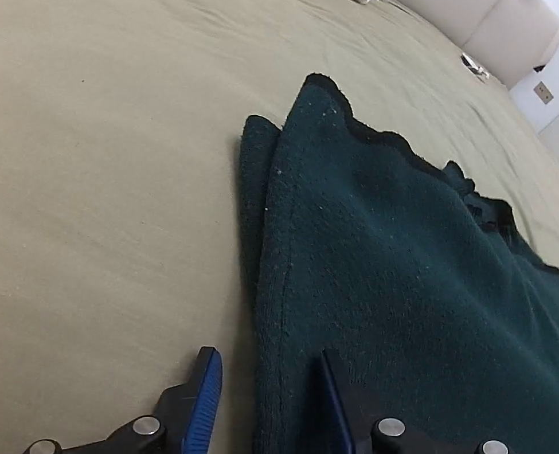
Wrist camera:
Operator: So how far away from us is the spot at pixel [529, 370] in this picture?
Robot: The spot at pixel [529, 370] appears at a camera distance of 17.8 cm.
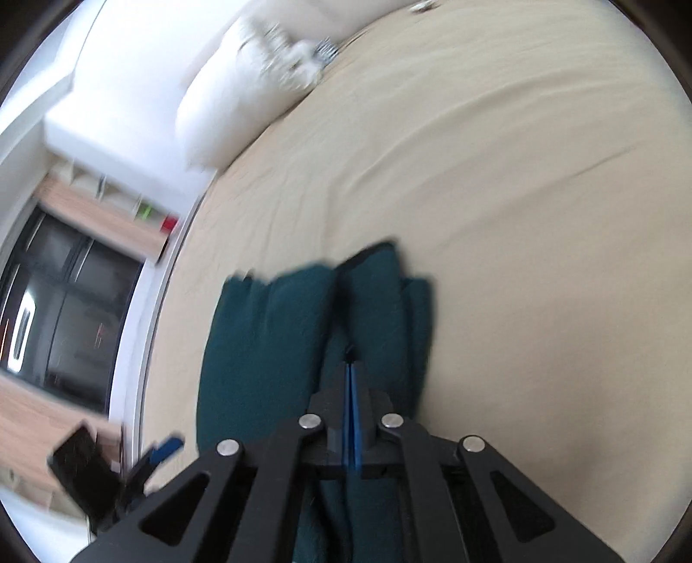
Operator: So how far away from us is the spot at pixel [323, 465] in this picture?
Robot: The spot at pixel [323, 465] appears at a camera distance of 6.5 cm.
